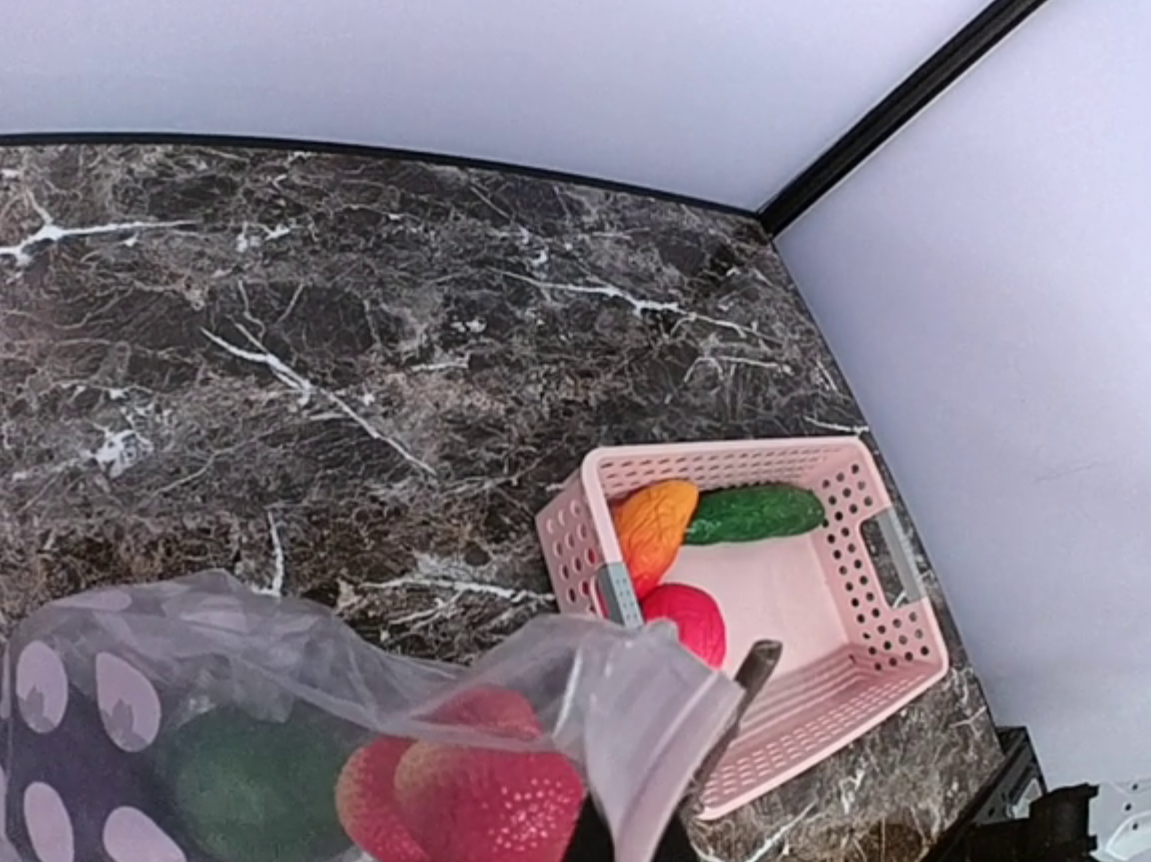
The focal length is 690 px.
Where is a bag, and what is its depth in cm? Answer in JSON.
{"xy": [205, 749], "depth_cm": 24.2}
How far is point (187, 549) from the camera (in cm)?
30.5
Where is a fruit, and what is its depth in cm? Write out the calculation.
Location: (691, 605)
Opposite edges: (652, 590), (726, 642)
Size in pixels = sqrt((726 - 652)^2 + (642 - 590)^2) = 90 px
True size ≈ 5.6 cm
Depth = focal length * true size / size in pixels = 690 * 5.6 / 90 = 42.9 cm
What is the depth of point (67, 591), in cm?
25.6
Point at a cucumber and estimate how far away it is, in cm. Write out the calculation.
Location: (761, 513)
Opposite edges: (751, 486), (756, 538)
Size in pixels = sqrt((756 - 751)^2 + (538 - 486)^2) = 52 px
True size ≈ 3.9 cm
Depth = focal length * true size / size in pixels = 690 * 3.9 / 52 = 51.8 cm
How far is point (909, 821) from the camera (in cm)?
49.7
